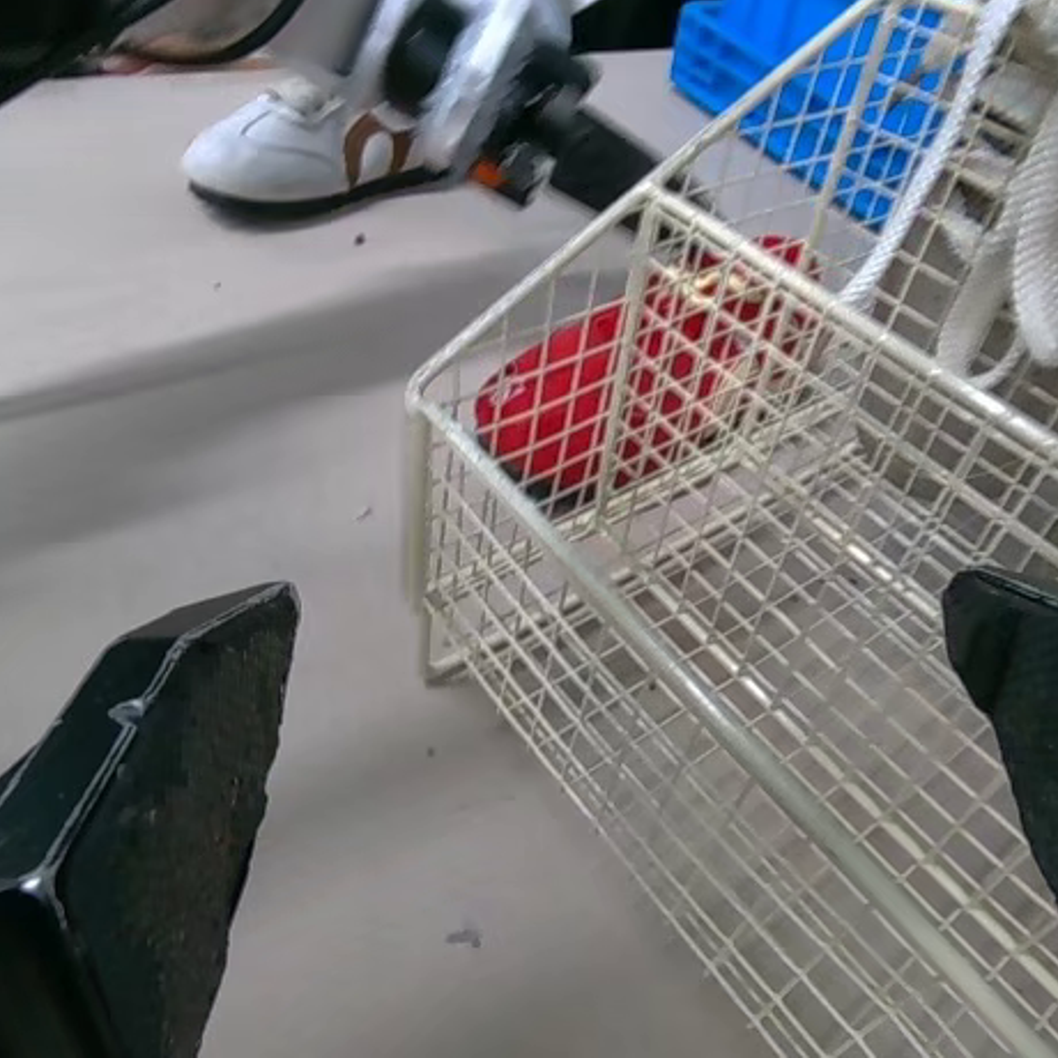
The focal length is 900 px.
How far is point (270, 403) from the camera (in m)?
0.350
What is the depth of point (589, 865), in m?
0.235
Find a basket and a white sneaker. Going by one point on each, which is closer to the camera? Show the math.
Basket: pixel (702, 633), depth ≈ 29.1 cm
White sneaker: pixel (288, 155), depth ≈ 43.4 cm
Depths: 29.1 < 43.4
Answer: basket
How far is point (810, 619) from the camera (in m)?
0.300
